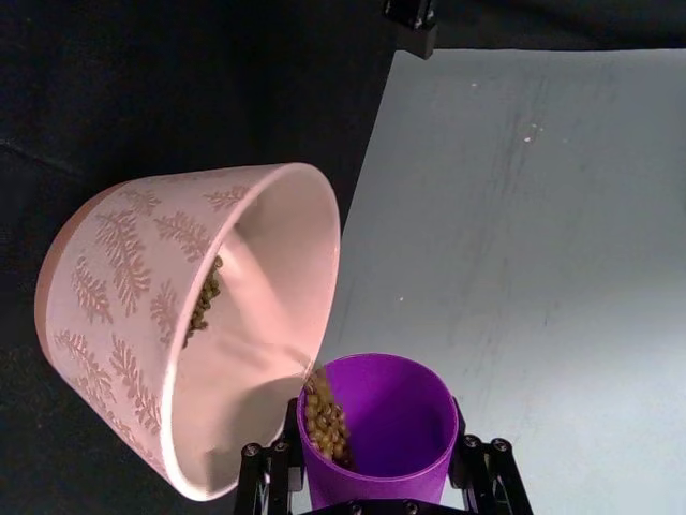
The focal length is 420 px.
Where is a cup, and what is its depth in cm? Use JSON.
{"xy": [130, 263], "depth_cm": 13.1}
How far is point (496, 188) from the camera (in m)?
0.72
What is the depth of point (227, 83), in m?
0.23
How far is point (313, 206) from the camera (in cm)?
19.6
